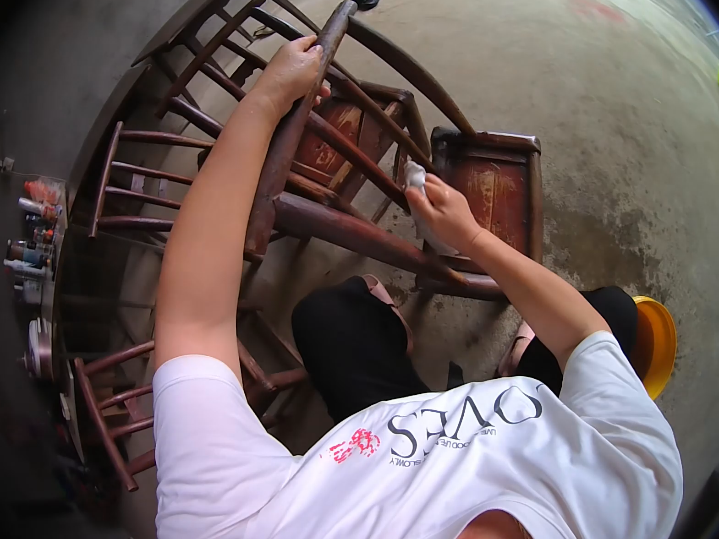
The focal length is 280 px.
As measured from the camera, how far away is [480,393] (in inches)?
10.00

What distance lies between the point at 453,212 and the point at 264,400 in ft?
1.996

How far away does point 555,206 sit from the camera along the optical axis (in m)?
0.716

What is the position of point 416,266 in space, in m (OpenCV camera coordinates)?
(0.078, -0.004, 0.382)

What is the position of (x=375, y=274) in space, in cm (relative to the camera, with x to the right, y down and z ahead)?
(5.0, 1.6, 87.3)

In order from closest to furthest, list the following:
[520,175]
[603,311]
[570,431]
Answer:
[570,431] → [603,311] → [520,175]

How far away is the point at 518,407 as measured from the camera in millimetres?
212

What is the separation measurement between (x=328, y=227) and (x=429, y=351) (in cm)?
62.3

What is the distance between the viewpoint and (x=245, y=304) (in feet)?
3.296

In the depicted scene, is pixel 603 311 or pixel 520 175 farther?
pixel 520 175

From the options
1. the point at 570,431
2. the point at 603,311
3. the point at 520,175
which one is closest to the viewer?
the point at 570,431

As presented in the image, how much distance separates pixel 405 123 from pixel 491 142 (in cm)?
25.4

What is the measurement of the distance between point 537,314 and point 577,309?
55 millimetres

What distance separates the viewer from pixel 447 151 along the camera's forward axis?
0.542m

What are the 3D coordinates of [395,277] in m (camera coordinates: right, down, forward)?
(0.110, 0.023, 0.855)

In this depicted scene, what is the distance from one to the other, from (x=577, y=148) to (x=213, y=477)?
1.166 metres

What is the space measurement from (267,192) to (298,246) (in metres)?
0.739

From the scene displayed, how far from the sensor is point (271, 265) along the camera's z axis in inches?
40.11

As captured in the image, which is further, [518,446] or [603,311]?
[603,311]

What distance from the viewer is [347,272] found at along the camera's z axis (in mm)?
910

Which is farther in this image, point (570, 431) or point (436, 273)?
point (436, 273)

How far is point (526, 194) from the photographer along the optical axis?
19.39 inches

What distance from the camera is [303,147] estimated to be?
0.694 meters
